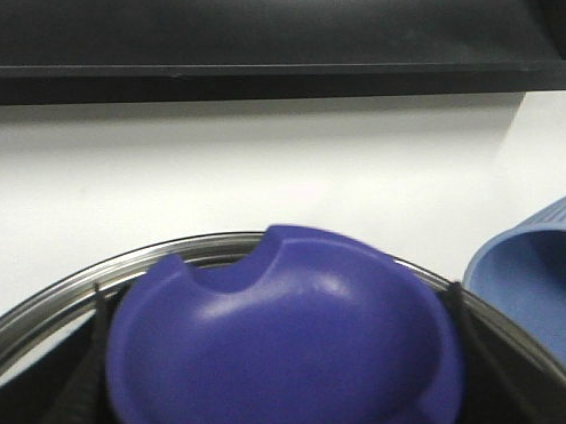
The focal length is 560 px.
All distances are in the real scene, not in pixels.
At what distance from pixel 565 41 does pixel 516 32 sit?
34 mm

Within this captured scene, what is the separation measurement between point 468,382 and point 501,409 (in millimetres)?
12

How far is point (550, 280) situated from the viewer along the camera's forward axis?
266 mm

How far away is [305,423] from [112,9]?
0.295 meters

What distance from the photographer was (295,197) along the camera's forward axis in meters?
0.450

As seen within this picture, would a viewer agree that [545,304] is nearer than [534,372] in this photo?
No

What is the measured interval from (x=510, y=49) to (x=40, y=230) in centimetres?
35.8

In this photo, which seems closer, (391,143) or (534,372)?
(534,372)

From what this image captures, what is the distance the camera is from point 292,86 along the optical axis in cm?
34.7

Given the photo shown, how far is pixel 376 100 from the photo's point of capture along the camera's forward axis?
0.439 meters

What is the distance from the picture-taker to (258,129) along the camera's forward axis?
1.377 feet

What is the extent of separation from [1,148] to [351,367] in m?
0.345

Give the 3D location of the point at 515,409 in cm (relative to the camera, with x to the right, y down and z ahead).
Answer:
(3.1, 2.6, 7.7)

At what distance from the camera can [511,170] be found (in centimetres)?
50.1

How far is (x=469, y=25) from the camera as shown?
395 millimetres

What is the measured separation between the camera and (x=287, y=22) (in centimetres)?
35.6

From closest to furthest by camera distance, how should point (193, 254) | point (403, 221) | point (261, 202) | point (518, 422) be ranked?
point (518, 422)
point (193, 254)
point (261, 202)
point (403, 221)

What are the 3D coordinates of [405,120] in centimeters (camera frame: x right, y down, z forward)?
(9.9, -7.4, 45.3)

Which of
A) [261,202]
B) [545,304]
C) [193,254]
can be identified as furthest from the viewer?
[261,202]

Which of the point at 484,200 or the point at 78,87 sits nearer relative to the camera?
the point at 78,87

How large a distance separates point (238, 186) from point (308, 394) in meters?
0.344

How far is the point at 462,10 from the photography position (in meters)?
0.395

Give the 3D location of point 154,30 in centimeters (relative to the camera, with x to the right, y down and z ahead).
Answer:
(-7.6, -10.8, 33.0)
